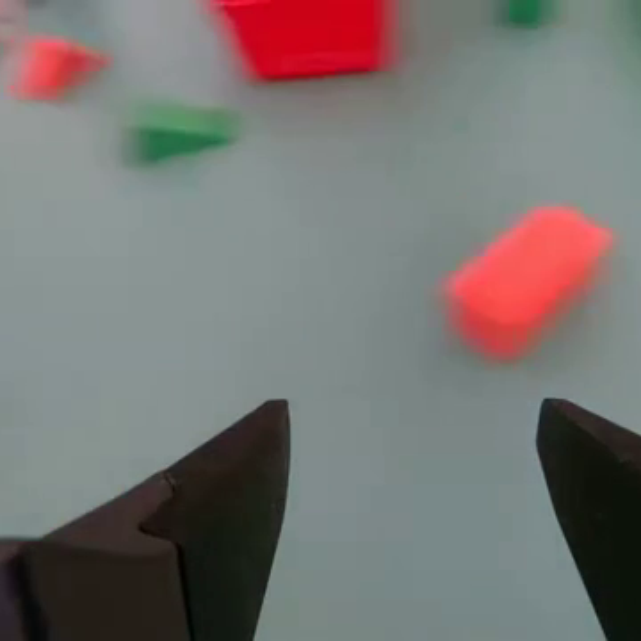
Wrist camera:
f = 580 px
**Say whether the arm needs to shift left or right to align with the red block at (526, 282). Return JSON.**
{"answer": "right"}

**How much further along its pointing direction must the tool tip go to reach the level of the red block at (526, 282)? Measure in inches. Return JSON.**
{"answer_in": 4.6}

